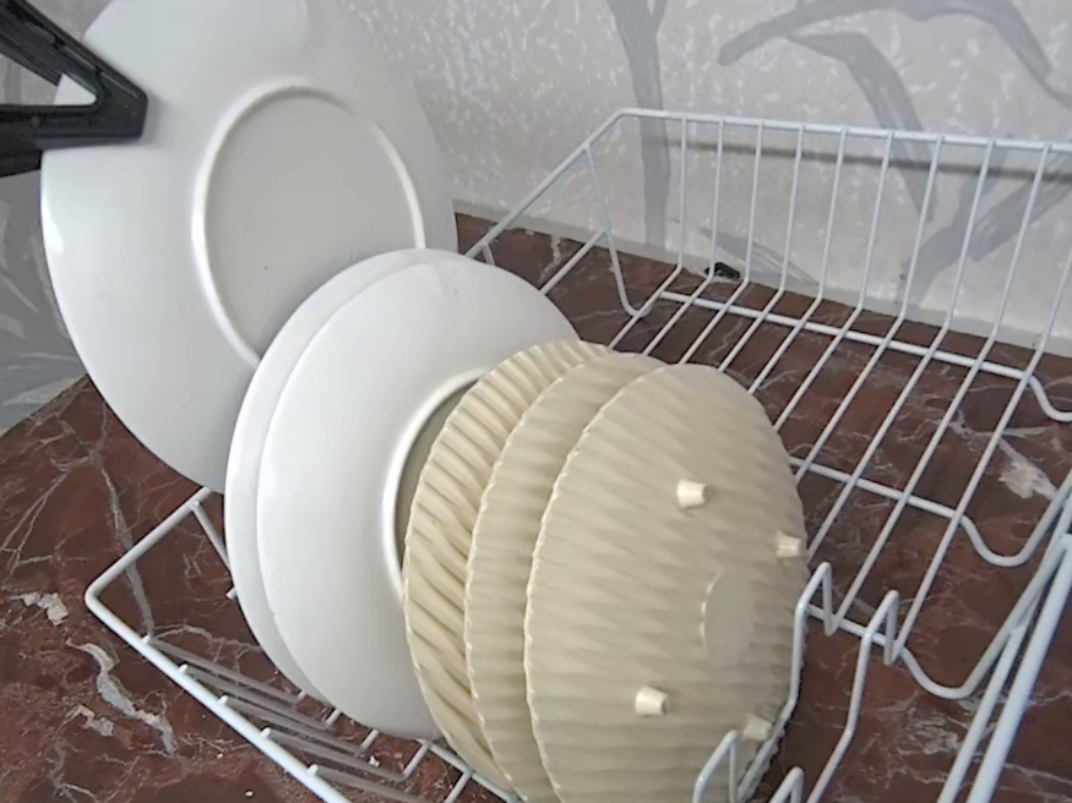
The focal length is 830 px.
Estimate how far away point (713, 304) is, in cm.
58.5
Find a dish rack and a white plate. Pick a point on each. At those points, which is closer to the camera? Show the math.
Dish rack: at (930, 288), depth ≈ 55.6 cm
White plate: at (277, 175), depth ≈ 31.9 cm
Comparison: 31.9 < 55.6
Answer: white plate
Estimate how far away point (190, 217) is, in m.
0.299
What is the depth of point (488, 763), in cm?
30.2
